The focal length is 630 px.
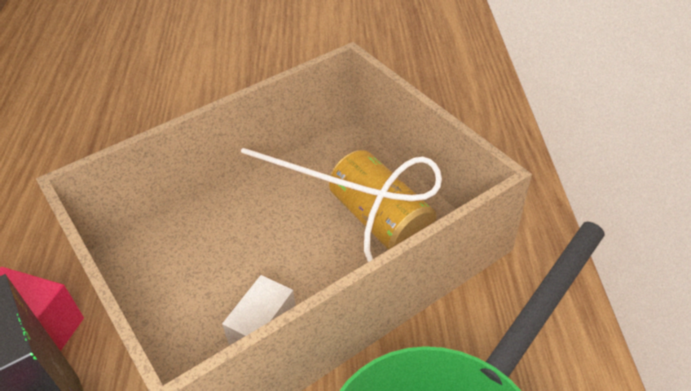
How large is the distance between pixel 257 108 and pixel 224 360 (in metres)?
0.348

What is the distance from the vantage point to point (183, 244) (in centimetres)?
72.8

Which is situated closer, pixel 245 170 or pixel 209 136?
pixel 209 136

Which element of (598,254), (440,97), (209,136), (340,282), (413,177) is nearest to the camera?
(340,282)

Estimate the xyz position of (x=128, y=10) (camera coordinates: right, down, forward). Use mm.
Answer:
(-379, -322, 1103)

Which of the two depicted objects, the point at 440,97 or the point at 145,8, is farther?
the point at 145,8

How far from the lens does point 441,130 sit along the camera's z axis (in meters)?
0.702

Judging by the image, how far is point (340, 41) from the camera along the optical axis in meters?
1.014

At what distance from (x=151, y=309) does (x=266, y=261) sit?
132 millimetres

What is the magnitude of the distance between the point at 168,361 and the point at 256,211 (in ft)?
0.687

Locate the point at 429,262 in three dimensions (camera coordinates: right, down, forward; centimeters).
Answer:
(8.0, 6.4, 60.3)

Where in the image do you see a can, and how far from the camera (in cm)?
(389, 211), 67.1 cm

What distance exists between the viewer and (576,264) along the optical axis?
0.551m

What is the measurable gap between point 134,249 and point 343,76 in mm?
332

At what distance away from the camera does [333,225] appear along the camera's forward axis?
741 millimetres

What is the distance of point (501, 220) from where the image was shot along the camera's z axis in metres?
0.645

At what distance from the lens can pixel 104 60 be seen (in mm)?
999

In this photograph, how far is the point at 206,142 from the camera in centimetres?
73.7
